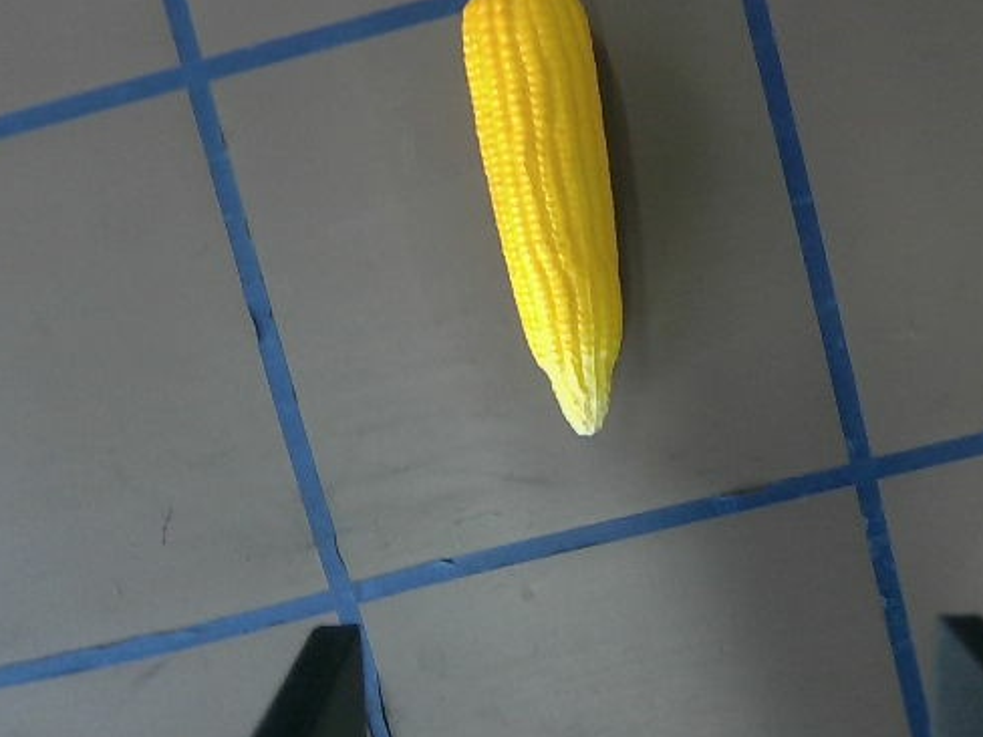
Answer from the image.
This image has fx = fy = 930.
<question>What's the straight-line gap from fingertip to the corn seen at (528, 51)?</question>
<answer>The fingertips are 25.5cm from the corn seen at (528, 51).</answer>
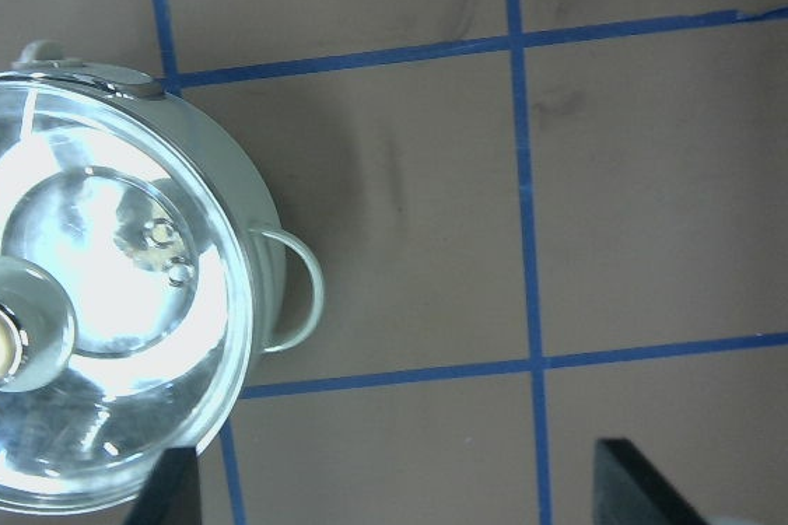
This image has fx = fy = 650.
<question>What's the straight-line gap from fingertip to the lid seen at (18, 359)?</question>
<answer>The fingertips are 20.8cm from the lid seen at (18, 359).</answer>
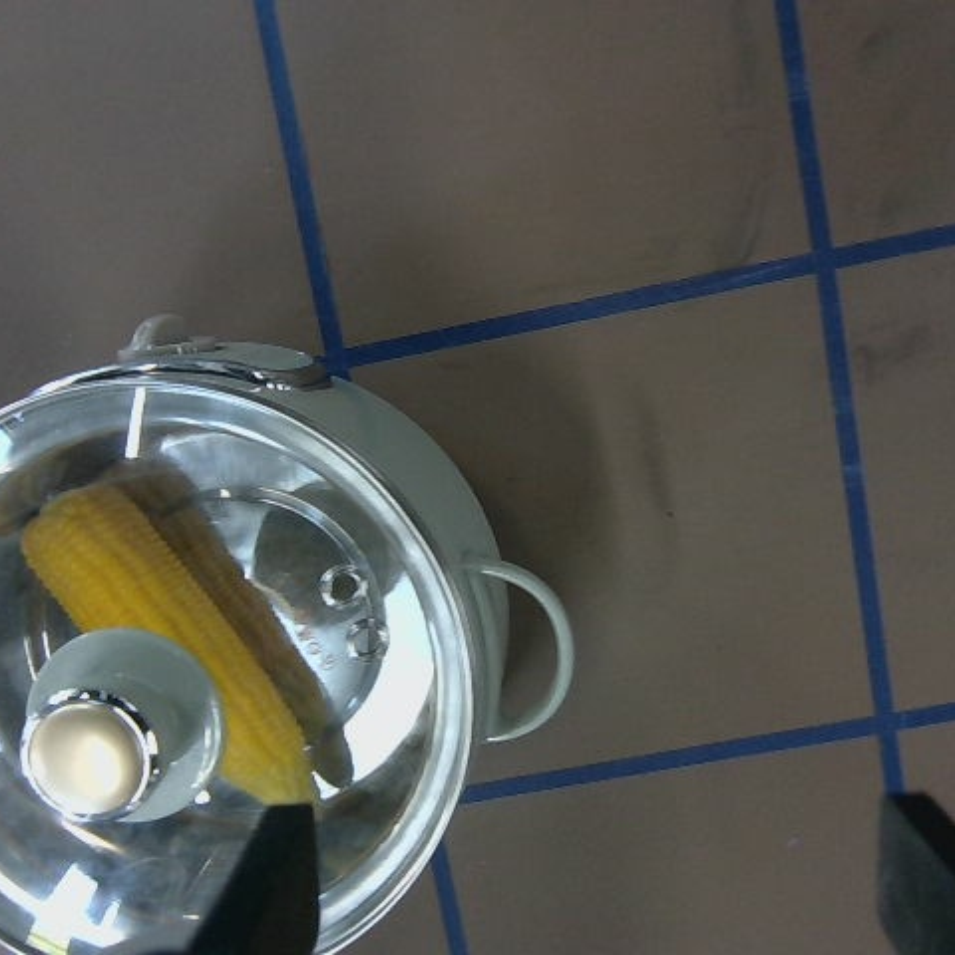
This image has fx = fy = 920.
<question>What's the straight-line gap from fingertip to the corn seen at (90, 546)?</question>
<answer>The fingertips are 29.0cm from the corn seen at (90, 546).</answer>
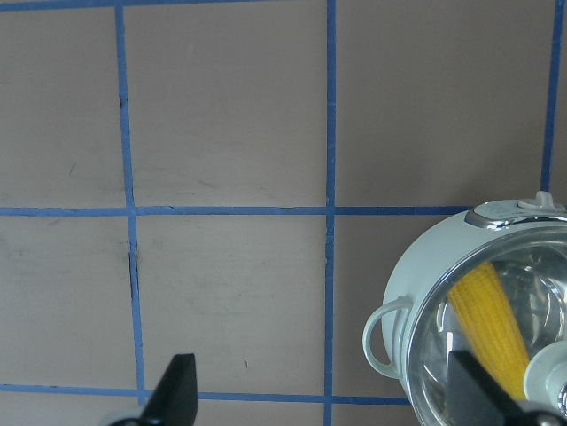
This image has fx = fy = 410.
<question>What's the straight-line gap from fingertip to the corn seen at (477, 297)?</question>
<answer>The fingertips are 28.0cm from the corn seen at (477, 297).</answer>
